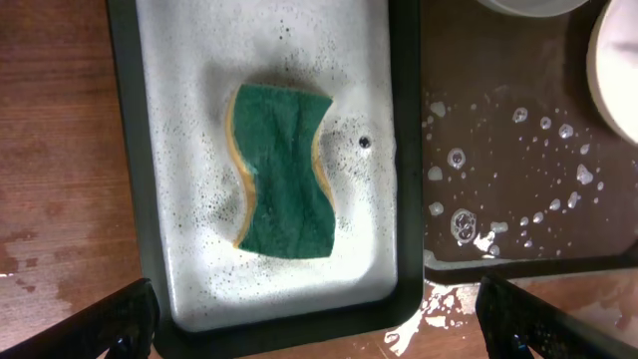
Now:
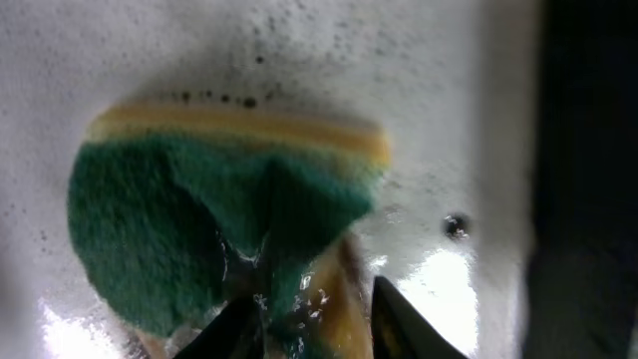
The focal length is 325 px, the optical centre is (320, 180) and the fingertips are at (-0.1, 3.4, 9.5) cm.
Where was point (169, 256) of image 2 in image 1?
[268, 136]
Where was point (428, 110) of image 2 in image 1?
[351, 91]
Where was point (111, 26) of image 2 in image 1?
[236, 56]
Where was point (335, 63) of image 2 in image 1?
[315, 71]
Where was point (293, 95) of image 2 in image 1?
[298, 84]
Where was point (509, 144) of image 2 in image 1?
[384, 107]
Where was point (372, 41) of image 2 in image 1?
[329, 63]
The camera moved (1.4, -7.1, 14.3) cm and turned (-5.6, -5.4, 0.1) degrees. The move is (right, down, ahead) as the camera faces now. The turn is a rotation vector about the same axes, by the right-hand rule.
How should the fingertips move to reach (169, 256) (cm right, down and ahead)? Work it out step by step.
In image 1: (268, 136)
Lens distortion: small
Corrected for the turn = (268, 136) rotated by (5.6, 5.4, -0.1) degrees = (298, 104)
Disparity in y = 104 - 256 = -152 px
Pixels from centre = 104 - 180 = -76 px
Depth = (focal length * move down - pixels from centre * move ahead) / disparity = (325 * (-7.1) - (-76) * 14.3) / (-152) = (-2307.5 - (-1086.8)) / (-152) = -1220.7 / (-152) = 8.0 cm
Right of the camera = (x - centre x) * depth / focal length = (169 - 320) * 8.0 / 325 = -3.7 cm
Down from the camera = (y - centre y) * depth / focal length = (256 - 180) * 8.0 / 325 = 1.9 cm
Offset = (right, down, depth) - fingertips = (-3.7, 1.9, 8.0) - (-0.1, 3.4, 9.5) = (-3.6, -1.5, -1.5) cm
If I closed now, would that point be between the fingertips? no
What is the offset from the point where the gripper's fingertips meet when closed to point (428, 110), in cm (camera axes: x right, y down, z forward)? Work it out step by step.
In image 1: (351, 91)
Lens distortion: small
Corrected for the turn = (351, 91) rotated by (5.6, 5.4, -0.1) degrees = (384, 54)
Disparity in y = 54 - 110 = -56 px
Pixels from centre = 54 - 180 = -126 px
Depth = (focal length * move down - pixels from centre * move ahead) / disparity = (325 * (-7.1) - (-126) * 14.3) / (-56) = (-2307.5 - (-1801.8)) / (-56) = -505.7 / (-56) = 9.0 cm
Right of the camera = (x - centre x) * depth / focal length = (428 - 320) * 9.0 / 325 = 3.0 cm
Down from the camera = (y - centre y) * depth / focal length = (110 - 180) * 9.0 / 325 = -1.9 cm
Offset = (right, down, depth) - fingertips = (3.0, -1.9, 9.0) - (-0.1, 3.4, 9.5) = (3.1, -5.3, -0.5) cm
If I closed now, would that point be between the fingertips? no
